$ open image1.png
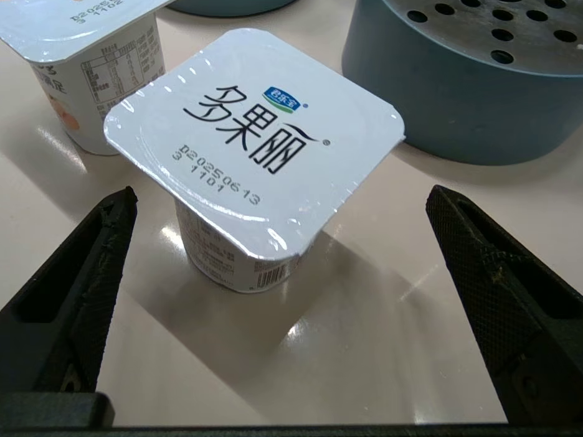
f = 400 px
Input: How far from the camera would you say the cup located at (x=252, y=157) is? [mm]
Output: 111 millimeters
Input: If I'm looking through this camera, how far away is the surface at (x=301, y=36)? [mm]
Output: 234 millimeters
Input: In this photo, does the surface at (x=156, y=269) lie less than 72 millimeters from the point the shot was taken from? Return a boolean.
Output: false
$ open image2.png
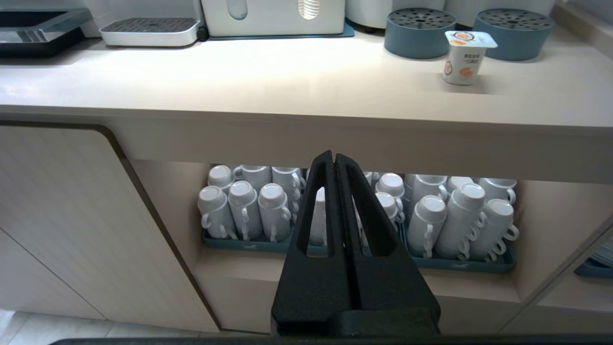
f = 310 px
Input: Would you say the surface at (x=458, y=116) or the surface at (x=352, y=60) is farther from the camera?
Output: the surface at (x=352, y=60)
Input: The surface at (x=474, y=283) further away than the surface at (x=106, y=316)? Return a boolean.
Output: false
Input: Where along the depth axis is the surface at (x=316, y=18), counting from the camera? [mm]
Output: 611 millimeters
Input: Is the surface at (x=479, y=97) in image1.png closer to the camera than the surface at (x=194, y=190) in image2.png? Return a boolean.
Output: true
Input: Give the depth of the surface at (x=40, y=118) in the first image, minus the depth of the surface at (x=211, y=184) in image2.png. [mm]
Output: -620 millimeters
